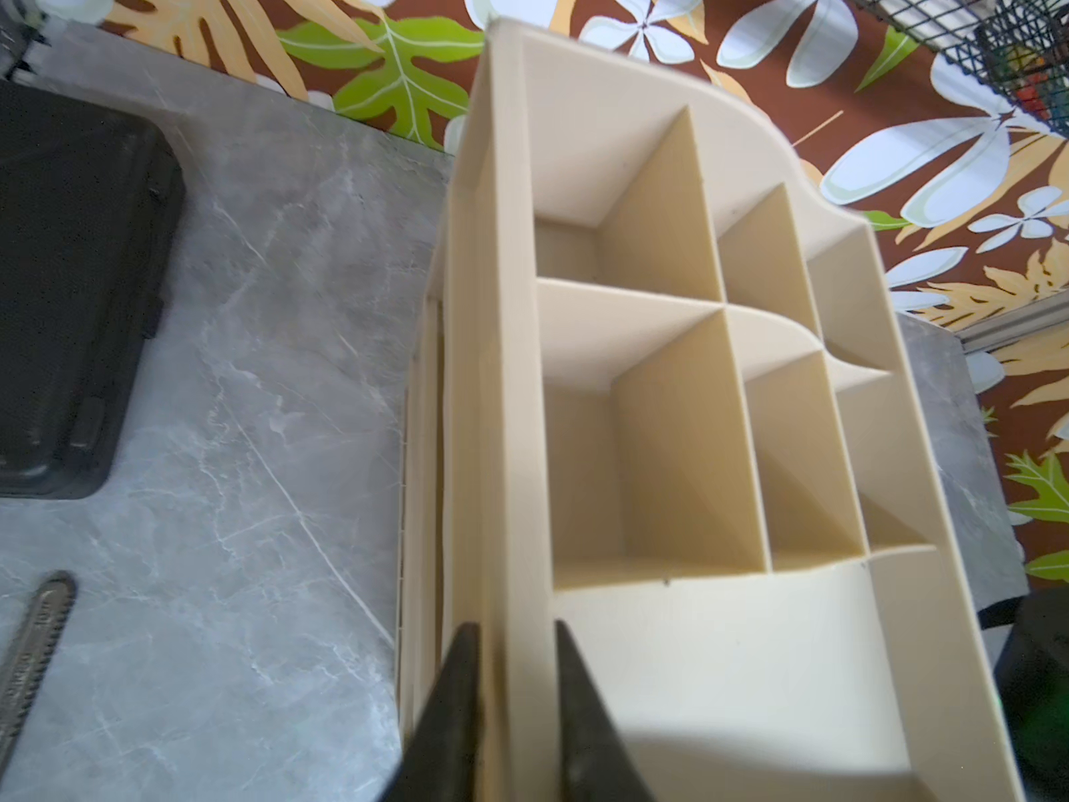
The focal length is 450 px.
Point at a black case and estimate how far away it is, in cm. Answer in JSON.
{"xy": [27, 190], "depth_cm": 26.2}
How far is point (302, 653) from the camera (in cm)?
29.5
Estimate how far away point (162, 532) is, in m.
0.288
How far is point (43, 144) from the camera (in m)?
0.271
